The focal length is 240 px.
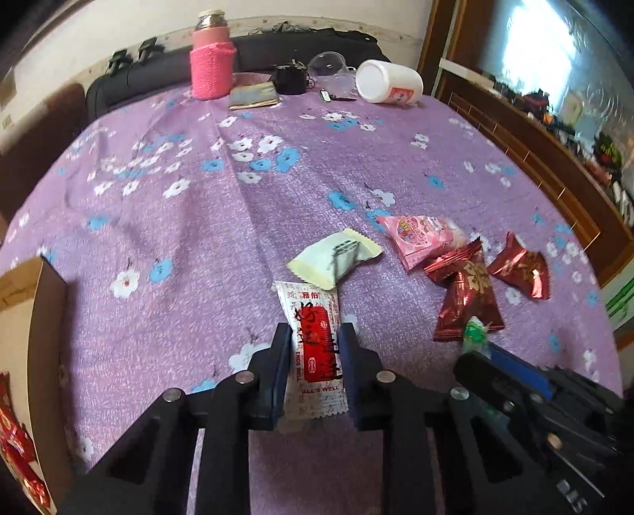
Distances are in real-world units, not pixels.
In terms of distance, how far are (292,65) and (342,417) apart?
1.599 feet

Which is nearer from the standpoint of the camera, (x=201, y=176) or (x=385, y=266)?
(x=385, y=266)

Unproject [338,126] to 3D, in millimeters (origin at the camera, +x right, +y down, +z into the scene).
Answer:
(30, -183, 282)

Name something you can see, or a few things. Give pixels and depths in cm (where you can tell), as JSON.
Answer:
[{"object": "table", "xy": [197, 221], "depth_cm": 16.7}, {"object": "pink knit-sleeved flask", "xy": [211, 59]}]

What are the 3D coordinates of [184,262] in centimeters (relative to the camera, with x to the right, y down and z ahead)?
(-8.8, -0.3, 14.8)

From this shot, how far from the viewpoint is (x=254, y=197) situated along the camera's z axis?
0.606 ft

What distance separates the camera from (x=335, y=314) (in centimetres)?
13.0

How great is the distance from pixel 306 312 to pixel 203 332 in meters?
0.06

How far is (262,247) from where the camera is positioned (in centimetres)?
15.9

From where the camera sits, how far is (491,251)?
18.5 centimetres

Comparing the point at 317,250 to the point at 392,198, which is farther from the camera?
the point at 392,198

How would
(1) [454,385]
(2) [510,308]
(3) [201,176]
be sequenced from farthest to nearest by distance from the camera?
(3) [201,176]
(2) [510,308]
(1) [454,385]

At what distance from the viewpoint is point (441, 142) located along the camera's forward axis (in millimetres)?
301

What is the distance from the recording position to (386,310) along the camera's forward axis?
0.14m

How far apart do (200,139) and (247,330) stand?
24.0 cm

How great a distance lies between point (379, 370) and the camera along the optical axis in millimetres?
82

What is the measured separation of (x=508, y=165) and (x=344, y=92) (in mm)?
323

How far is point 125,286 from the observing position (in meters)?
0.13
